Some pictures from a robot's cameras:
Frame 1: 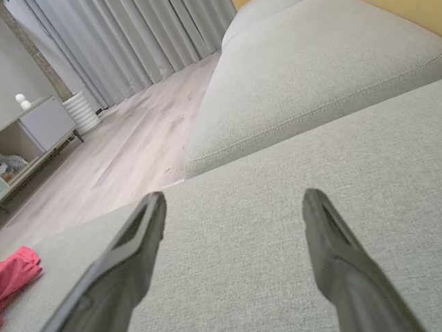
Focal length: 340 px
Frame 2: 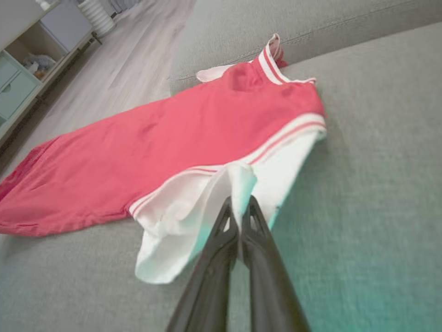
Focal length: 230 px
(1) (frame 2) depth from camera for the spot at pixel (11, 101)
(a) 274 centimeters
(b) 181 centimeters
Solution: b
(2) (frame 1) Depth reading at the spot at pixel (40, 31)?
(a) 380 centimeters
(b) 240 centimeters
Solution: a
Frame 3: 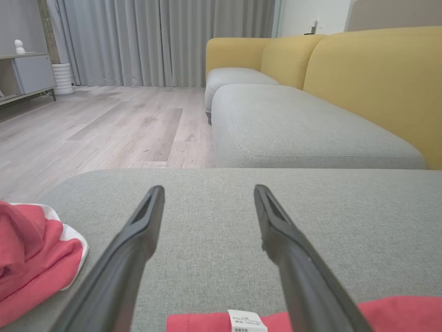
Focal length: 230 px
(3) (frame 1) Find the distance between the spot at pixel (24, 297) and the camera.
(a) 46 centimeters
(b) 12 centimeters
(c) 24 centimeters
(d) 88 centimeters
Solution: a
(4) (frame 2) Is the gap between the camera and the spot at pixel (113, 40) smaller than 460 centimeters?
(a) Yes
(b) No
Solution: a
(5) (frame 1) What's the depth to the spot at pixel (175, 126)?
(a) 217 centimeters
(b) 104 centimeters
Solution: a
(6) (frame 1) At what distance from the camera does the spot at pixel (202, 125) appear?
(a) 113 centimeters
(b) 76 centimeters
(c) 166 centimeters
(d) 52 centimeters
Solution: b
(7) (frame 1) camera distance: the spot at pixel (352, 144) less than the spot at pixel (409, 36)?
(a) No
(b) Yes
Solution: b
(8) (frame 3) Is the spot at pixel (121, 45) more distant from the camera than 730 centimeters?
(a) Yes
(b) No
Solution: b
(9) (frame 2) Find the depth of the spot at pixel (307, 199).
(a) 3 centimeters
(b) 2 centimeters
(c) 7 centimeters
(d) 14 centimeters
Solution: d
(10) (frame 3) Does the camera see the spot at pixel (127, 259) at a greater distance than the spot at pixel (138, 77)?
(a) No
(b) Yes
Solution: a
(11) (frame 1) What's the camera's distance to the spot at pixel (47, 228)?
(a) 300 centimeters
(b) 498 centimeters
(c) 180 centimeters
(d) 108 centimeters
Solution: c
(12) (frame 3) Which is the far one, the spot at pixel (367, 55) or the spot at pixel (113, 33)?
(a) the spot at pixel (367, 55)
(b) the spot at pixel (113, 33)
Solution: b
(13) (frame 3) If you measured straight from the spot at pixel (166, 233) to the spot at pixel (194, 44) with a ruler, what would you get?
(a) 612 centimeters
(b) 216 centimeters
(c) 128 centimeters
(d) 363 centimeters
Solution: d
